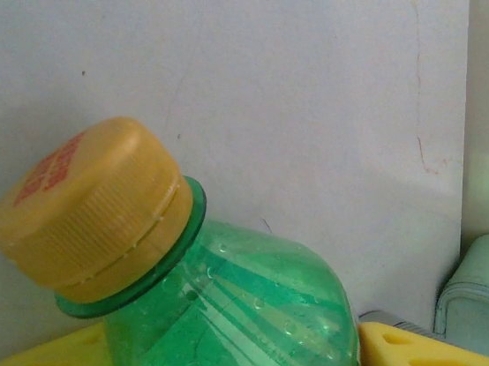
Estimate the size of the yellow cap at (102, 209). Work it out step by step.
Real size ≈ 3.2 cm
Endpoints: (28, 276), (167, 151)
Apparent size = √((167 − 28)² + (276 − 151)²) = 187 px
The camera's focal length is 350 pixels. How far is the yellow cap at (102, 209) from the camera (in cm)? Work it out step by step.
Depth = focal length × real size / apparent size = 350 × 3.2 / 187 = 6.0 cm
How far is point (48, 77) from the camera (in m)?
0.07
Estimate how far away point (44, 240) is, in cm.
5.4
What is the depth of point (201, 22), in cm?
8.4
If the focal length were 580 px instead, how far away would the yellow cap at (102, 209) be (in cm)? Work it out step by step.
Depth = focal length × real size / apparent size = 580 × 3.2 / 187 = 9.9 cm
